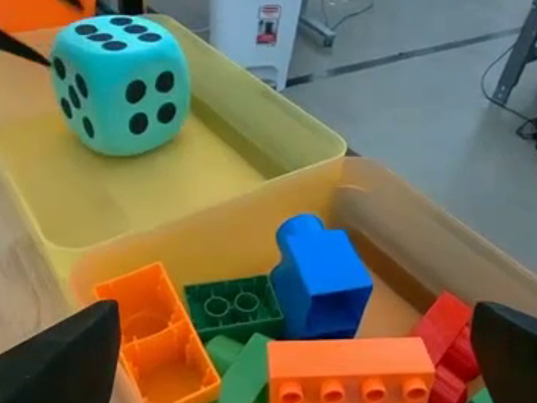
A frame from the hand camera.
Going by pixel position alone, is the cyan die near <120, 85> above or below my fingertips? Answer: above
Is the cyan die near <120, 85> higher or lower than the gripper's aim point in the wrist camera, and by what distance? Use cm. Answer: up by 3.5
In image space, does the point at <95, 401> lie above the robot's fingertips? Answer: no
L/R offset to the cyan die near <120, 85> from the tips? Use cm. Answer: left by 10.3
